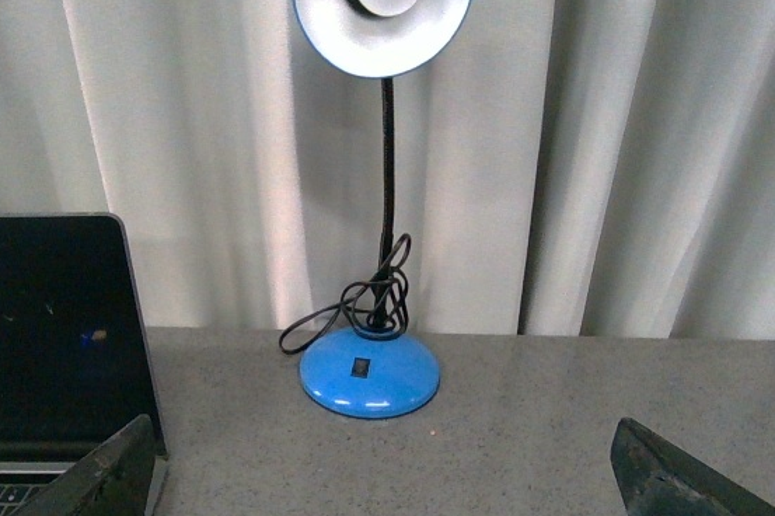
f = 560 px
<question>Along the gripper's pointing direction, would the blue desk lamp at (372, 369) lie beyond a 0.19m advance?
A) Yes
B) No</question>
<answer>A)</answer>
<question>left or right to line up w/ the blue desk lamp at (372, 369)?
A) right
B) left</question>
<answer>A)</answer>
